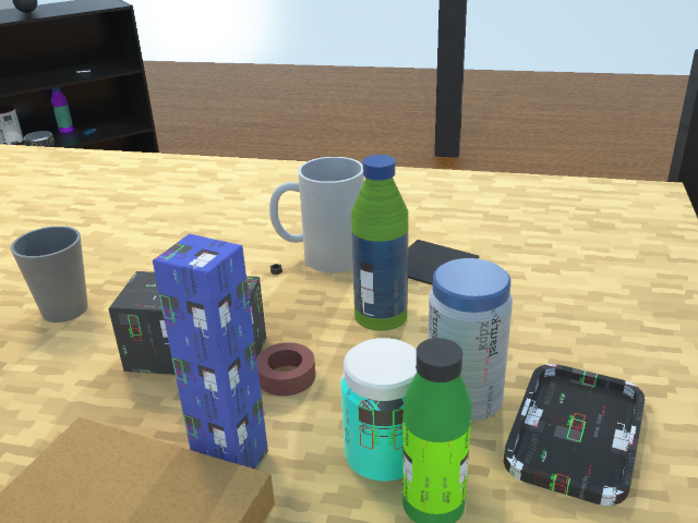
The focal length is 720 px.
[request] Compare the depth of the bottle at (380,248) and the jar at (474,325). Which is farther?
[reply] That's the bottle.
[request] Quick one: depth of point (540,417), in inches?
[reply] About 23.7 in from the camera.
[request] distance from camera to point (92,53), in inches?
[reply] Point (92,53) sits about 92.1 in away.
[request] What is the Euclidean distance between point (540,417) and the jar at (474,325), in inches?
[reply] They're about 4.7 in apart.
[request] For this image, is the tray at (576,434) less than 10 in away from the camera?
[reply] no
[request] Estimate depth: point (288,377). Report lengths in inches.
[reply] Around 25.0 in.
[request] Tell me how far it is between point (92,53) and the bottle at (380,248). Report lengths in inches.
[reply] Close to 78.5 in.
